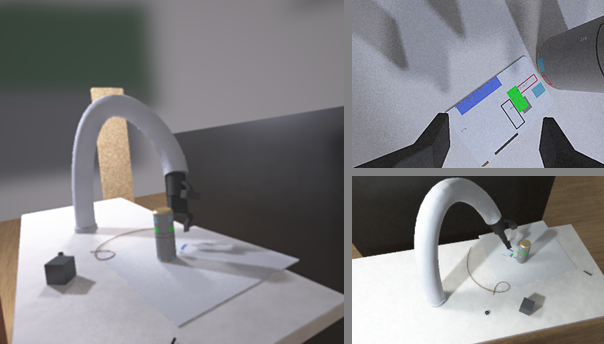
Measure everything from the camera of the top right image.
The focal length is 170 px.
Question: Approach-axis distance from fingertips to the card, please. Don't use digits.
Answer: Four centimetres

